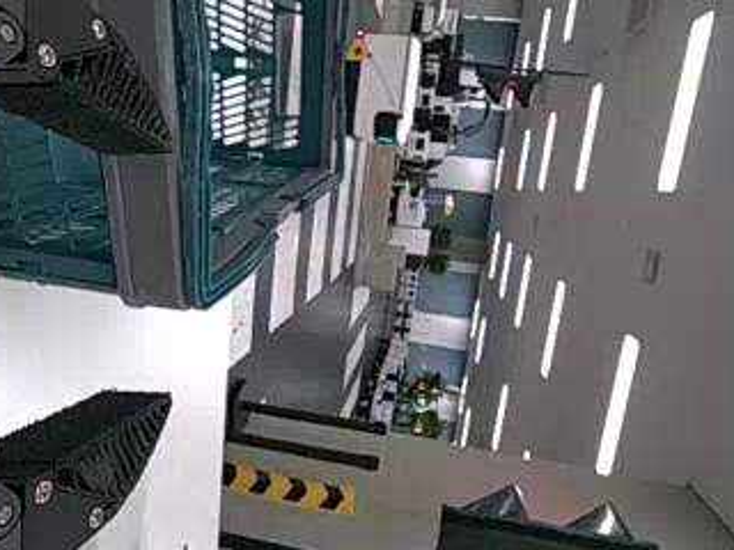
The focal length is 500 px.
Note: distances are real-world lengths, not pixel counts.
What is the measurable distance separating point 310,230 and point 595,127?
3885mm

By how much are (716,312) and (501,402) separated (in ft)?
19.612

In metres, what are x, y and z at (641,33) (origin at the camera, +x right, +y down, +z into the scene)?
(2.662, -2.361, 4.903)

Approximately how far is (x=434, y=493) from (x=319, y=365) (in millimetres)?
2771

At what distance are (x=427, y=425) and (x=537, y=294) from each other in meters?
3.885

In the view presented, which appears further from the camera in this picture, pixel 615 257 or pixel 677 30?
pixel 615 257

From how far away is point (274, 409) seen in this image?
289.3cm

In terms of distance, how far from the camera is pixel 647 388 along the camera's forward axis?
3.691 metres

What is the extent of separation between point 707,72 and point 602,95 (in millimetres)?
2421

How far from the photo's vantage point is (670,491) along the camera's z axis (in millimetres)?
2922

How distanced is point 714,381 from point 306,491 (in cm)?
238.1

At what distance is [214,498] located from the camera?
718mm

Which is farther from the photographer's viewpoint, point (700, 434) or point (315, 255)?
point (315, 255)

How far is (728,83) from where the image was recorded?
10.638 feet

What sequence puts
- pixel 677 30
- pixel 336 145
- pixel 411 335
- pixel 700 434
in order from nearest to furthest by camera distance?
pixel 336 145 → pixel 700 434 → pixel 677 30 → pixel 411 335

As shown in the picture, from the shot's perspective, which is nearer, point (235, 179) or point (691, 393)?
point (235, 179)

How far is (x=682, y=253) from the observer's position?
3.495 m

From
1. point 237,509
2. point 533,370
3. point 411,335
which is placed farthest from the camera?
point 411,335

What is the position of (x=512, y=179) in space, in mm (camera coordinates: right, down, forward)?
(3175, -2090, 11014)

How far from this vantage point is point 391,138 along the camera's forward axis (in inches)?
132.32

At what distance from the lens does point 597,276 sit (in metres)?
5.106

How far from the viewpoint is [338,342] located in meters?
6.257

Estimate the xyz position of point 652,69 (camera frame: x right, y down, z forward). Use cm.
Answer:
(254.6, -183.9, 450.8)
